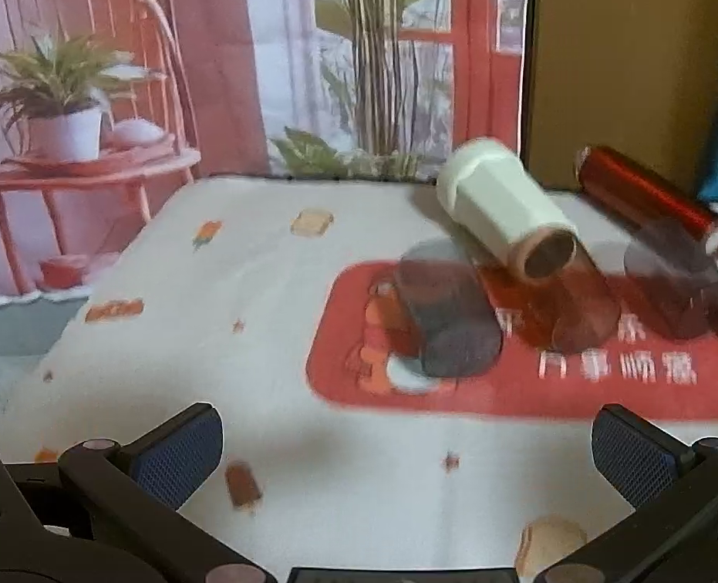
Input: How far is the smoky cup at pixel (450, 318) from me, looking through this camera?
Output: Its depth is about 0.382 m.
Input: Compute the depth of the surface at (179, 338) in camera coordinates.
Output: Looks like 0.466 m.
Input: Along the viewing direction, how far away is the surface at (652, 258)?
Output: Its depth is about 0.431 m.
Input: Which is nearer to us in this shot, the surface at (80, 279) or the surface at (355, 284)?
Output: The surface at (355, 284).
